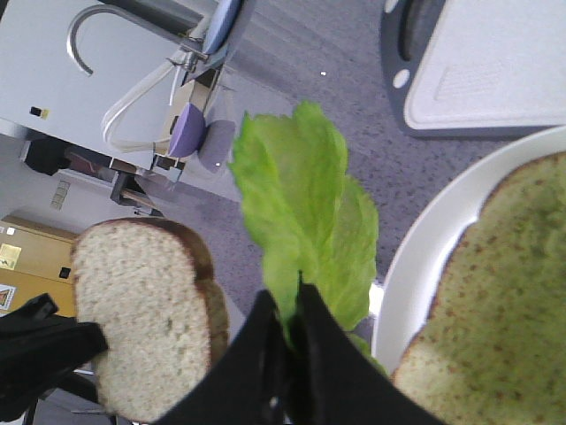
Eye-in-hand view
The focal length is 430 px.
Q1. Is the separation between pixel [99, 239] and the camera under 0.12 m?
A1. nope

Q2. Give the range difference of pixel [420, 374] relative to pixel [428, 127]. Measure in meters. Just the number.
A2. -0.087

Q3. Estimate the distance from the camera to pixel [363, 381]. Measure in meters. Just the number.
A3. 0.072

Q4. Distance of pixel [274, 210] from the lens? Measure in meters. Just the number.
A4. 0.115

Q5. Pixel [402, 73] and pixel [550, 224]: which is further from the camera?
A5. pixel [402, 73]

